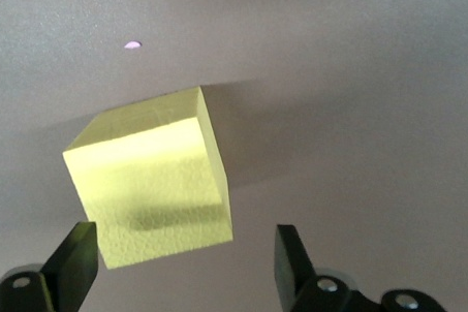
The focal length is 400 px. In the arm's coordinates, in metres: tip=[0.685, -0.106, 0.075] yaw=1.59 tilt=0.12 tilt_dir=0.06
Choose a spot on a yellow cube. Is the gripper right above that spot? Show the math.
Yellow cube: pixel (154, 180)
Where the gripper would land: (187, 233)
Gap right in the image ~ -0.013 m
Gap up in the image ~ 0.026 m
Image right, in the arm's axes = (cos(yaw), sin(yaw)) = (cos(1.59), sin(1.59)) = (-0.019, 1.000)
Image up, in the arm's axes = (-sin(yaw), cos(yaw)) = (-1.000, -0.019)
Move = gap right * image right + gap up * image up = -0.013 * (-0.019, 1.000) + 0.026 * (-1.000, -0.019) = (-0.026, -0.013) m
Goal = tip + move = (0.685, -0.106) + (-0.026, -0.013) = (0.659, -0.119) m
Distance to move = sqrt((-0.026)**2 + (-0.013)**2) = 0.029 m
Lined up (within 0.02 m)? 0.029 >= 0.02, so no
